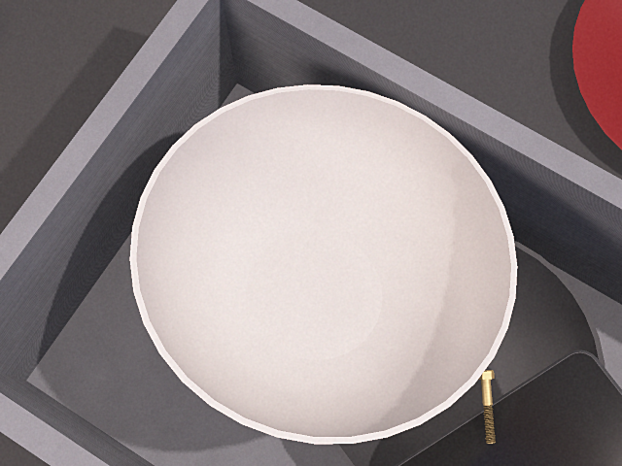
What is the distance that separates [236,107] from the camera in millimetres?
423

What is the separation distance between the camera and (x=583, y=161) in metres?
0.41

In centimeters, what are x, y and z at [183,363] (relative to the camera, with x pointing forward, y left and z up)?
(38.3, 6.0, -6.1)

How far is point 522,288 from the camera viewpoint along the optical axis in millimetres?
487

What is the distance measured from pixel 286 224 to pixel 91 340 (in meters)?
0.14

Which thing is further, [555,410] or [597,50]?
[597,50]

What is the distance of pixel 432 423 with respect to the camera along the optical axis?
0.49m

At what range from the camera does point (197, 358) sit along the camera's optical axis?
0.40 meters

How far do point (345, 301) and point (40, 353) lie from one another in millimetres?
189

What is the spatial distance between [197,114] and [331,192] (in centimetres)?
10.7

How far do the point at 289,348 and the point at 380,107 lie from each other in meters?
0.14

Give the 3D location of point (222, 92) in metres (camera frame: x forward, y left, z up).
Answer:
(0.533, 0.058, 0.091)

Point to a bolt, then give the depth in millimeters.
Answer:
(488, 405), 415 millimeters

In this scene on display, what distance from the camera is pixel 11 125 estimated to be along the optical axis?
21.41 inches

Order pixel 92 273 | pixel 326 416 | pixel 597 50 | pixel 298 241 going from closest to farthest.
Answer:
pixel 326 416 < pixel 298 241 < pixel 92 273 < pixel 597 50

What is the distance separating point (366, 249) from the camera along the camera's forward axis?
466mm

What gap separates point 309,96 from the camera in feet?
1.43

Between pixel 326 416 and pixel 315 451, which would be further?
pixel 315 451
